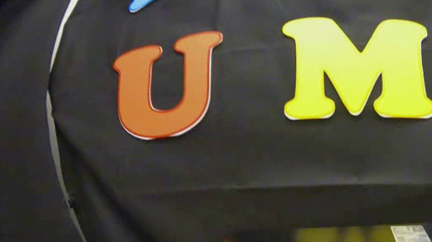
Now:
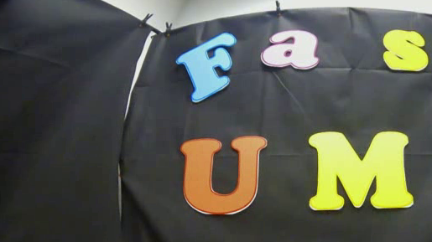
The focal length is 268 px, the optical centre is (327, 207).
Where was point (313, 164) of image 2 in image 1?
[289, 59]
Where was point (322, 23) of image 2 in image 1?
out of view
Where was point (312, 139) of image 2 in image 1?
[288, 27]
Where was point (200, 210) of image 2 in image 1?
[139, 136]
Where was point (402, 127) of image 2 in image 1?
[417, 17]
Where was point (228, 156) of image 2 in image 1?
[171, 61]
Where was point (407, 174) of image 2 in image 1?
[425, 74]
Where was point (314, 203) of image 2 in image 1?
[291, 109]
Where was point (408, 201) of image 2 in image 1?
[427, 109]
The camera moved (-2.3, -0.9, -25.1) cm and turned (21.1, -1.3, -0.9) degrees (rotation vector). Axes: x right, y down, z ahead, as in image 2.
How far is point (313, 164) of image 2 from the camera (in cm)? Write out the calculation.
Same point in image 1: (289, 59)
Lens distortion: too large to triangulate
Estimated depth ≈ 84.6 cm
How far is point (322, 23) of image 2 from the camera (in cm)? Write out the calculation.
Same point in image 1: out of view, so can't triangulate
Estimated depth ≈ 84.9 cm
